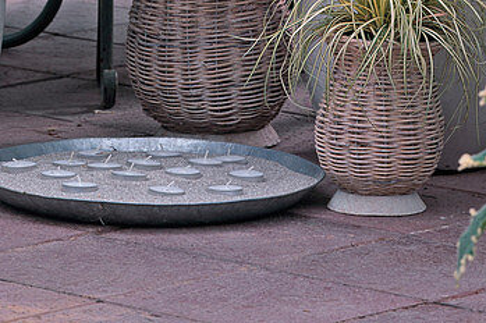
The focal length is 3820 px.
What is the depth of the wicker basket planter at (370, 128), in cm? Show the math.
Edges: (361, 41), (361, 214)
Actual size ≈ 23.3 cm
Size in the image = 214 − 41 = 173 px
Depth = focal length × actual size / size in the image = 3820 × 23.3 / 173 = 514.5 cm
